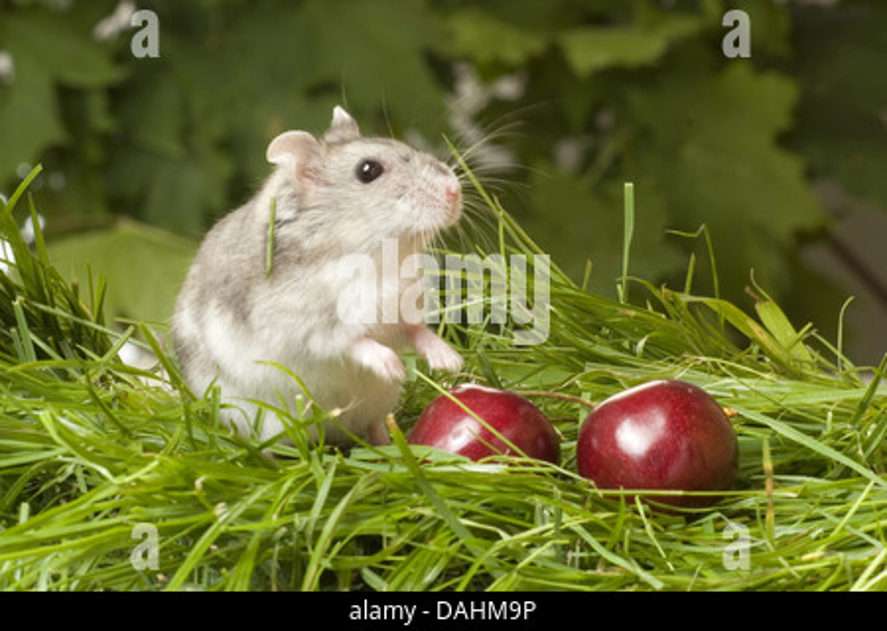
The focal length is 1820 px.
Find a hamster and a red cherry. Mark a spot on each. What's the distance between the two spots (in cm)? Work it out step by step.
Hamster: at (314, 284), depth: about 30.8 cm
Red cherry: at (659, 442), depth: about 27.4 cm
Difference across the image: about 5.9 cm
Depth difference = 30.8 - 27.4 = 3.4 cm
Straight-line distance = sqrt(difference across the image^2 + depth difference^2) = sqrt(5.9^2 + 3.4^2) = 6.8 cm
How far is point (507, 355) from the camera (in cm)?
34.6
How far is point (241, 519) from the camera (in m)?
0.26
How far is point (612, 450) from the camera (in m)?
0.28
